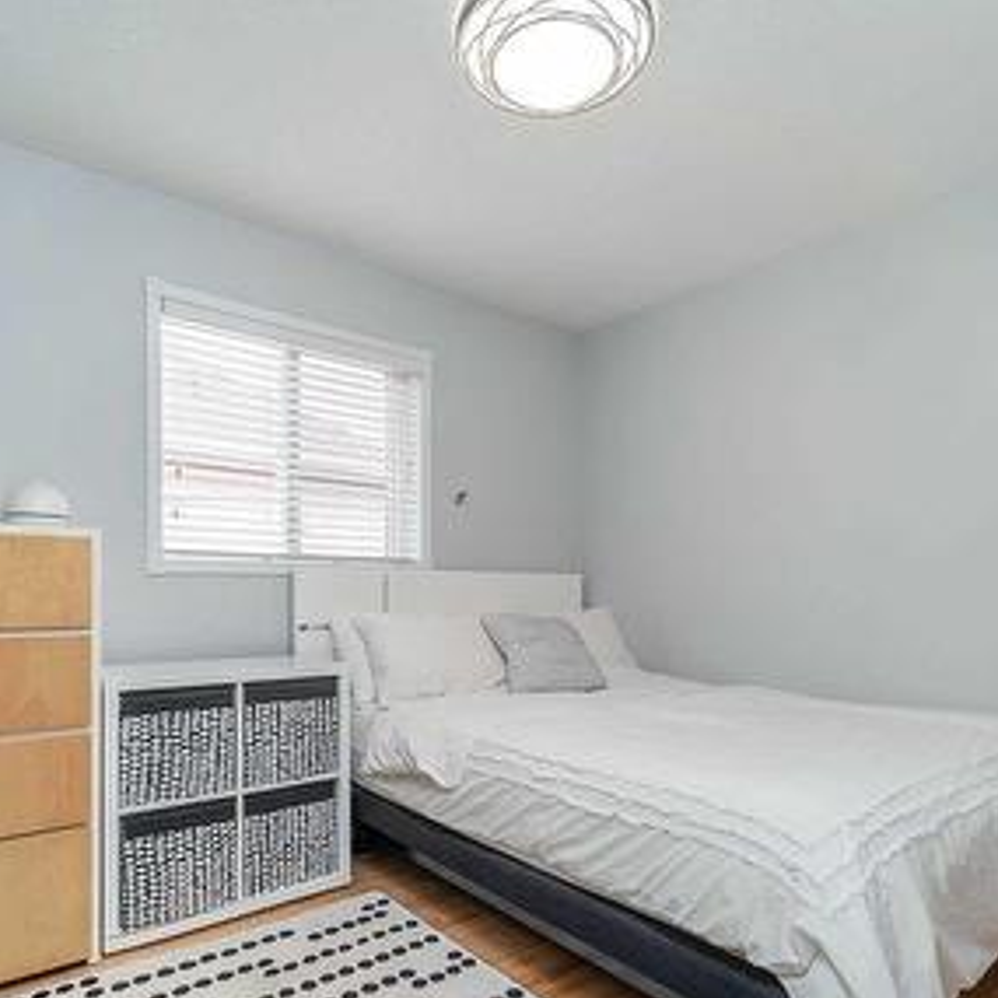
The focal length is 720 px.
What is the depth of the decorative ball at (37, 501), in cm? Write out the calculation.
Endpoints: (2, 505), (72, 506)
Real size ≈ 21.8 cm
Size in pixels = √((72 - 2)² + (506 - 505)²) = 70 px
Depth = focal length × real size / size in pixels = 720 × 21.8 / 70 = 224.2 cm
